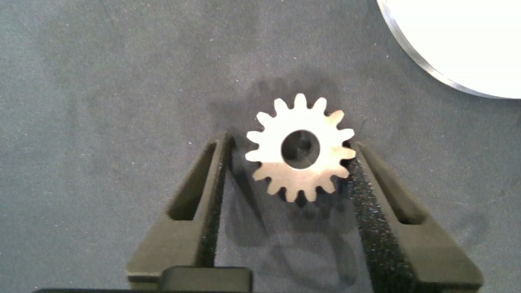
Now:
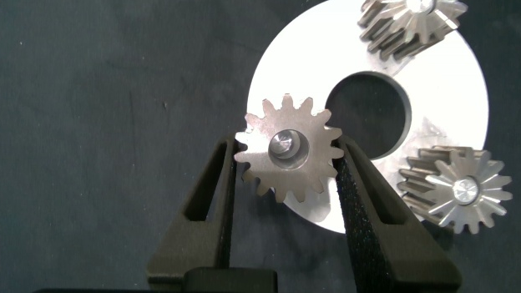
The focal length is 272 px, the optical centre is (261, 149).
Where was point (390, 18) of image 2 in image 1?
out of view
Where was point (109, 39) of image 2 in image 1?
out of view
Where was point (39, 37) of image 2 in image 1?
out of view
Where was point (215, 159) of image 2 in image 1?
on the gripper
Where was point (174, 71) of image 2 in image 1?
out of view
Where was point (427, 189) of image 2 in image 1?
out of view
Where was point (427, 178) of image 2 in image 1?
out of view
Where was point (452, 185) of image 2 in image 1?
out of view
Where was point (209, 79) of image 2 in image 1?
out of view
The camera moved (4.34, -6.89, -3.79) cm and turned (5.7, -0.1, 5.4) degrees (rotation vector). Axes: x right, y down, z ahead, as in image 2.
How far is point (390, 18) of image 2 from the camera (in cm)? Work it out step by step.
Same point in image 1: out of view, so can't triangulate
Depth ≈ 12.9 cm
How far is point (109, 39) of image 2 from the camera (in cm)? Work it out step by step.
Same point in image 1: out of view, so can't triangulate
Depth ≈ 15.9 cm
